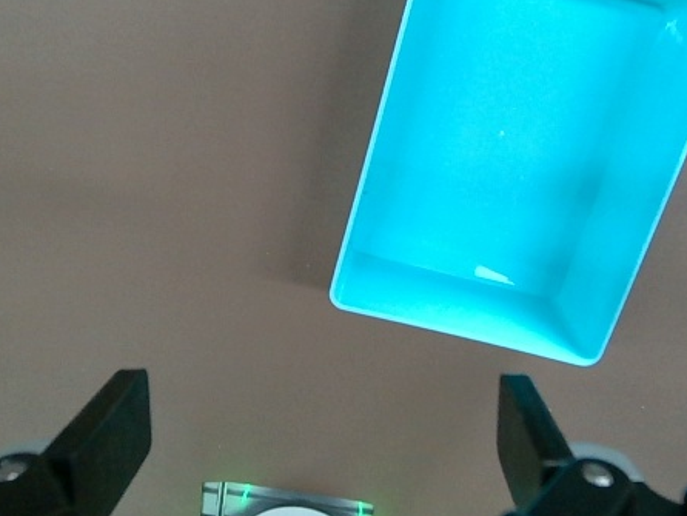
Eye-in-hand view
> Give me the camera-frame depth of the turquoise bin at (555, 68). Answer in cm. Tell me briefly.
It's about 53.9 cm away.
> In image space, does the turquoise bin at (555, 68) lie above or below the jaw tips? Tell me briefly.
The turquoise bin at (555, 68) appears above the jaw tips in the 2D image.
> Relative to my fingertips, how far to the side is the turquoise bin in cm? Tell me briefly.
Estimate: 18.3 cm right.
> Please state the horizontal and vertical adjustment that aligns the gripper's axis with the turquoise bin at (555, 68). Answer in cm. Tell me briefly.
You'd move 18.3 cm right and 10.8 cm up.
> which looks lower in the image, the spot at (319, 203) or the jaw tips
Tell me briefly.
In the image, the jaw tips appear lower than the spot at (319, 203).
